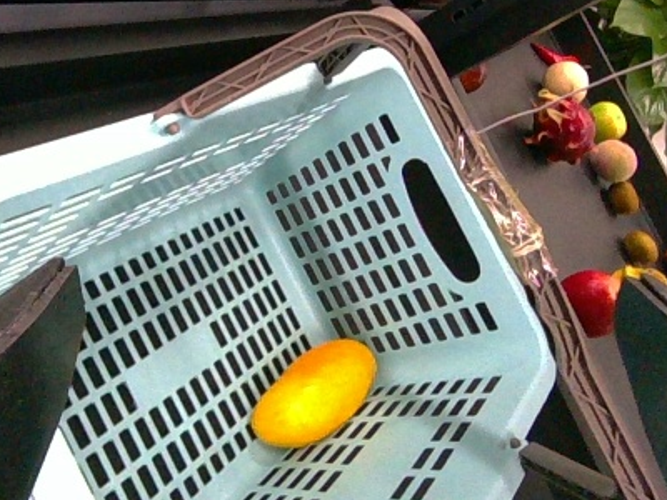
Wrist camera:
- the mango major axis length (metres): 0.12
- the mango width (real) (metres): 0.06
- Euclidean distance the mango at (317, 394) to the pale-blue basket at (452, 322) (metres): 0.13
